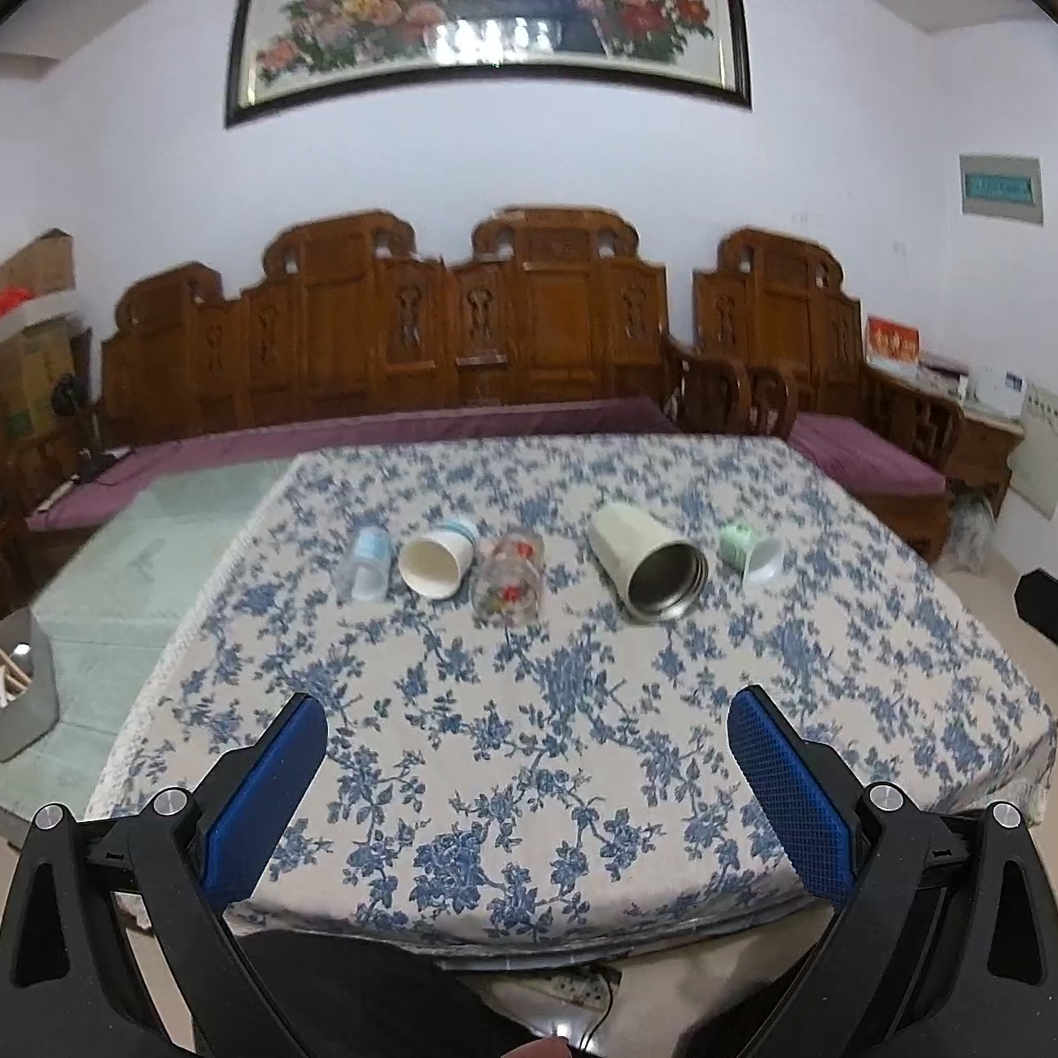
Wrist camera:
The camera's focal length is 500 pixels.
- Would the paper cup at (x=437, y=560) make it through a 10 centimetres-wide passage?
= yes
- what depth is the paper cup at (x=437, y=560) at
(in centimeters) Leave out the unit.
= 51.4
